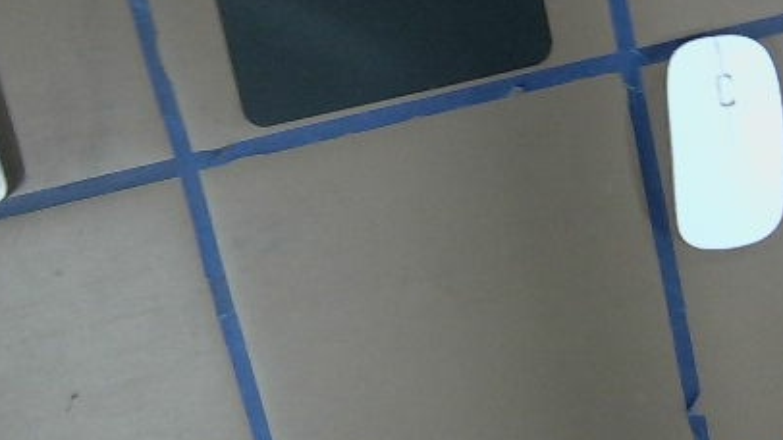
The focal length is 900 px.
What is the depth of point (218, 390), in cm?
49.2
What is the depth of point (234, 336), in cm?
48.7
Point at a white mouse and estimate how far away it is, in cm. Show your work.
Pixel: (726, 112)
Endpoints: (720, 35), (735, 245)
Apparent size = sqrt((735 - 720)^2 + (245 - 35)^2) = 211 px
True size: about 11.1 cm
Depth = focal length * true size / apparent size = 900 * 11.1 / 211 = 47.3 cm
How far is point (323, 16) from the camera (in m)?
0.457
